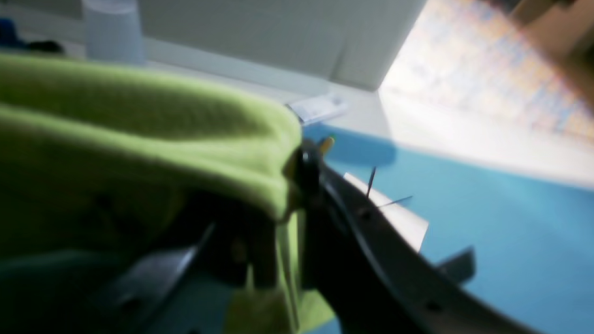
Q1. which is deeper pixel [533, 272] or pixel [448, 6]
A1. Pixel [448, 6]

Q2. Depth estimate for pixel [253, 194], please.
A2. ~8.7cm

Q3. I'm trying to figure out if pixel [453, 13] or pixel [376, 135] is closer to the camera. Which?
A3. Pixel [376, 135]

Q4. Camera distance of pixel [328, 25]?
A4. ~59.6cm

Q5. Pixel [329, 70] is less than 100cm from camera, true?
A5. Yes

